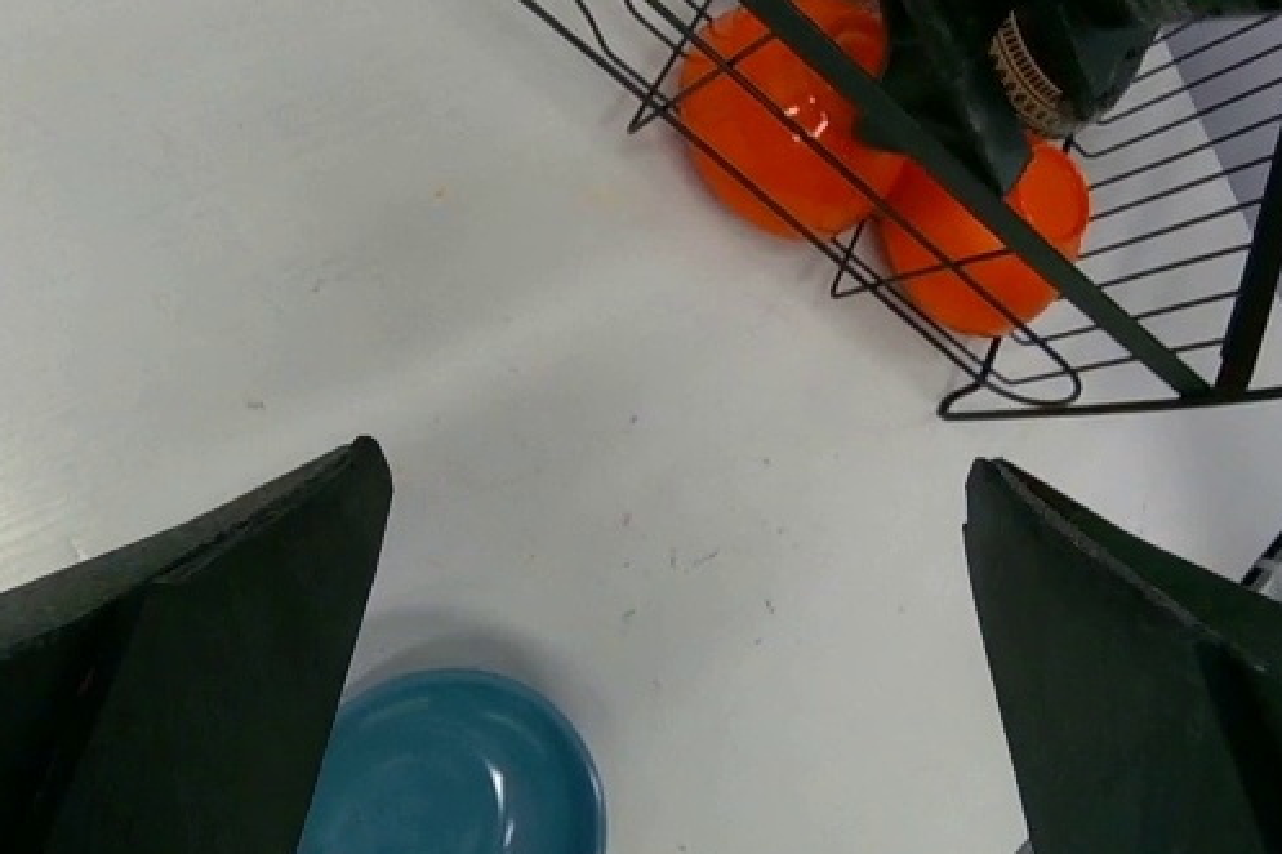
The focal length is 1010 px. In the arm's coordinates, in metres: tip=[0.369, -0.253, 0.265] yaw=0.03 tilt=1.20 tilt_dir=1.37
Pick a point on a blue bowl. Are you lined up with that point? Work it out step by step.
Blue bowl: at (450, 844)
Where the gripper would land if lowered vertically: (343, 551)
Offset right in the image ≈ 0.046 m
Offset up in the image ≈ -0.100 m
Image right, in the arm's axes = (cos(yaw), sin(yaw)) = (cos(0.03), sin(0.03)) = (1.000, 0.030)
Image up, in the arm's axes = (-sin(yaw), cos(yaw)) = (-0.030, 1.000)
Move = offset right · image right + offset up · image up = 0.046 · (1.000, 0.030) + (-0.100) · (-0.030, 1.000) = (0.049, -0.099) m
Target = tip + move = (0.369, -0.253) + (0.049, -0.099) = (0.418, -0.352) m
Length of the move = √(0.049² + (-0.099)²) = 0.110 m
Lined up (within 0.02 m)? 0.110 ≥ 0.02, so no
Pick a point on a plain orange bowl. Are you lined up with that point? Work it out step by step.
Plain orange bowl: at (782, 161)
Where the gripper would land if lowered vertically: (343, 551)
Offset right in the image ≈ 0.145 m
Offset up in the image ≈ 0.162 m
Image right, in the arm's axes = (cos(yaw), sin(yaw)) = (cos(0.03), sin(0.03)) = (1.000, 0.030)
Image up, in the arm's axes = (-sin(yaw), cos(yaw)) = (-0.030, 1.000)
Move = offset right · image right + offset up · image up = 0.145 · (1.000, 0.030) + 0.162 · (-0.030, 1.000) = (0.140, 0.166) m
Target = tip + move = (0.369, -0.253) + (0.140, 0.166) = (0.509, -0.087) m
Length of the move = √(0.140² + 0.166²) = 0.217 m
Lined up (within 0.02 m)? 0.217 ≥ 0.02, so no
